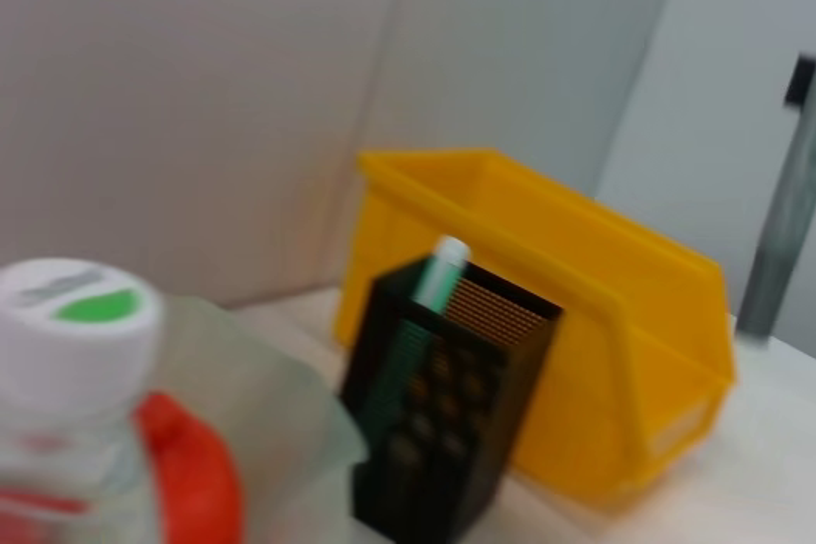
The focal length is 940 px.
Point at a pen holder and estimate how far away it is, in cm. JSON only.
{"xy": [438, 385], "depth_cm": 40.2}
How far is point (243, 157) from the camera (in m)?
0.536
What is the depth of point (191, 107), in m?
0.488
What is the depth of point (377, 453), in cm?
41.8
